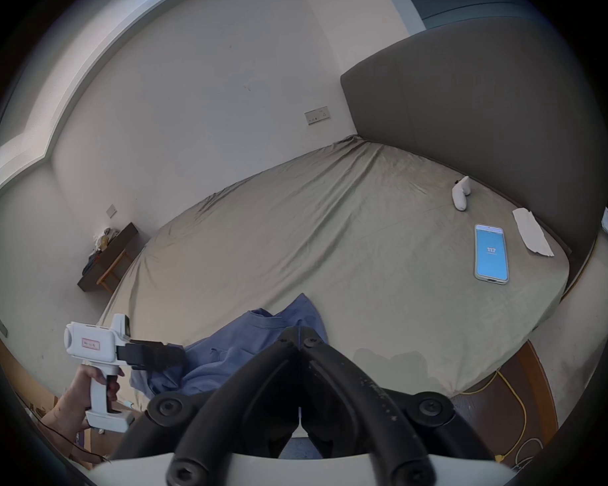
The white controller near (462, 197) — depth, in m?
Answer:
0.363
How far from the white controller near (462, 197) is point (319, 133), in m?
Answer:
1.172
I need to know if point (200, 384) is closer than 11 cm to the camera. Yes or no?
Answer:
No.
